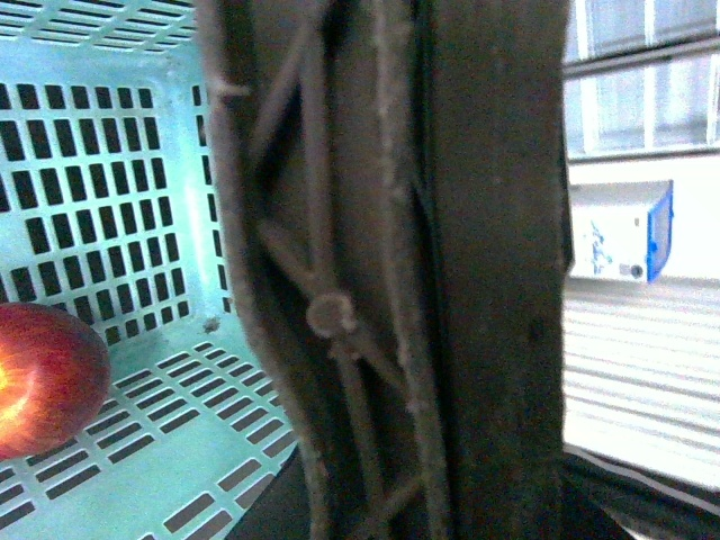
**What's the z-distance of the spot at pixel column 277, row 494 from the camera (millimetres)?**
That's 60mm.

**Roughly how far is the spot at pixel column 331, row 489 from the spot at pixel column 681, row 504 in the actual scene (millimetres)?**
That's roughly 822mm.

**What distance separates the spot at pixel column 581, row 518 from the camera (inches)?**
The camera is 2.3in from the spot at pixel column 581, row 518.

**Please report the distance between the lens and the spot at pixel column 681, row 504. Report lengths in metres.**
I'd say 0.655m.

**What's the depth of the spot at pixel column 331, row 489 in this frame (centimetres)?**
Roughly 6.0cm from the viewpoint.

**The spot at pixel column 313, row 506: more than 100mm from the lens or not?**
No

